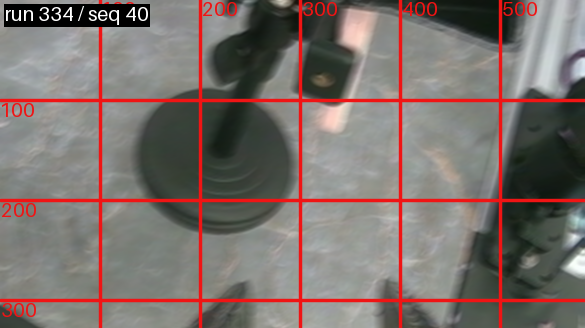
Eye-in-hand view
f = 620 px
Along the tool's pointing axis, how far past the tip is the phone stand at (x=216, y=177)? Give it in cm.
20.9

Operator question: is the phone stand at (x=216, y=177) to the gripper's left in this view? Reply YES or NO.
YES

